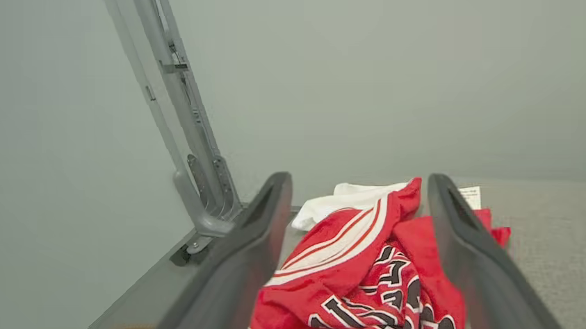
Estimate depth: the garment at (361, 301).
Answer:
The garment at (361, 301) sits about 10.5 inches away.
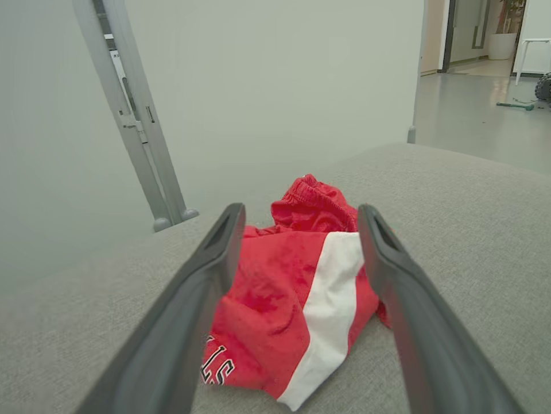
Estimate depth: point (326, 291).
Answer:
Point (326, 291) sits about 8.1 inches away.
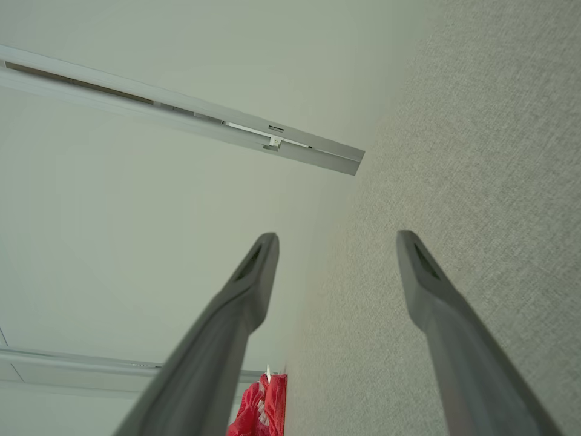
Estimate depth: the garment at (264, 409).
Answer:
The garment at (264, 409) sits about 22.2 inches away.
